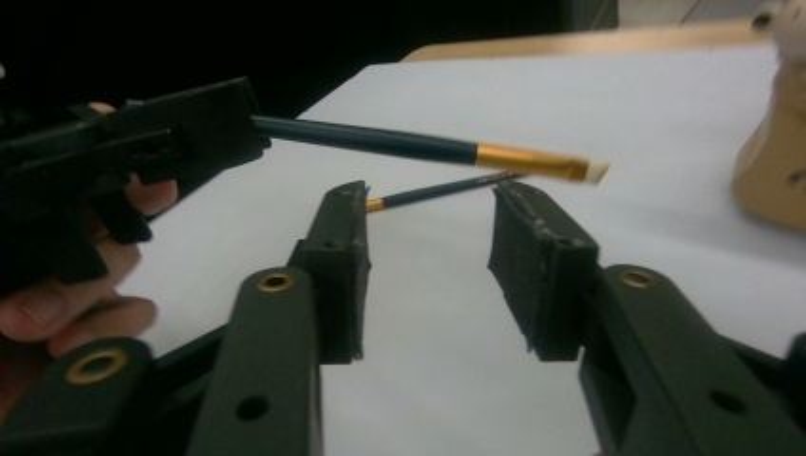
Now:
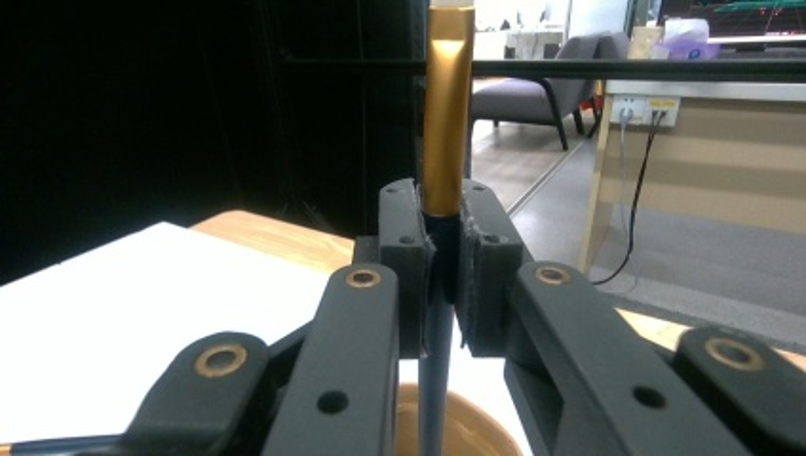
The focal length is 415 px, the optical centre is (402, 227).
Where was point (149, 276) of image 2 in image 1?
[391, 99]
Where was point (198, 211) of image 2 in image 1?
hidden
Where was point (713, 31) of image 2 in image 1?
out of view
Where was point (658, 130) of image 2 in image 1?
out of view
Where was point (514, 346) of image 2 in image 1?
on the gripper
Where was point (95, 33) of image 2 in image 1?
out of view
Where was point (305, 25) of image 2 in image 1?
out of view
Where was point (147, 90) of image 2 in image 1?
out of view
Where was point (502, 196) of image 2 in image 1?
[659, 13]
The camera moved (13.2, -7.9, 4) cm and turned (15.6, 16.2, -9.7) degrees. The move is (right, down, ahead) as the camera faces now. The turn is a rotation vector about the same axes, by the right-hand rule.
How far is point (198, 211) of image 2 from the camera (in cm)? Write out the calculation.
Same point in image 1: hidden, so can't triangulate
Estimated depth ≈ 132.3 cm
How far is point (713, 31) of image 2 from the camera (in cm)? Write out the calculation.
Same point in image 1: out of view, so can't triangulate
Estimated depth ≈ 132.4 cm
